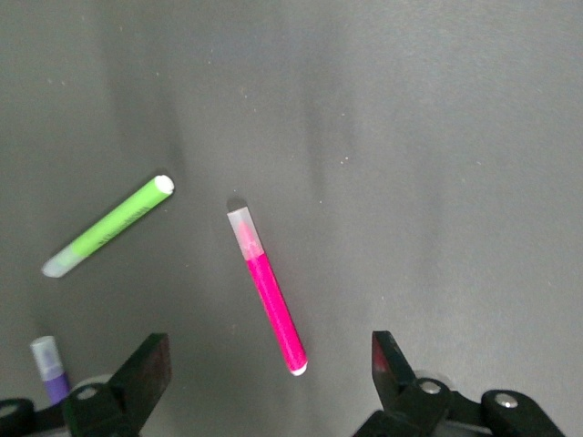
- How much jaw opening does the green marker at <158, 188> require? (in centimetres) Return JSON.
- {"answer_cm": 1.6}
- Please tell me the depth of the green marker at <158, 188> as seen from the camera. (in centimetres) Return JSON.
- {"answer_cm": 24.5}
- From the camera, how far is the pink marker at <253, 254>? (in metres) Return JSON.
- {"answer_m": 0.253}
